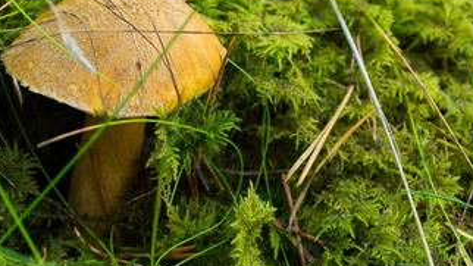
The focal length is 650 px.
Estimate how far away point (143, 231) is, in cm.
20.5
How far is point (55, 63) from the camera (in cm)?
16.9
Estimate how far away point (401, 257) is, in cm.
19.5
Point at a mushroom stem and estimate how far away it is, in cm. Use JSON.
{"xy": [106, 171], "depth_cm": 20.6}
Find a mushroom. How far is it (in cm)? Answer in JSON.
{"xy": [115, 75], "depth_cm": 16.8}
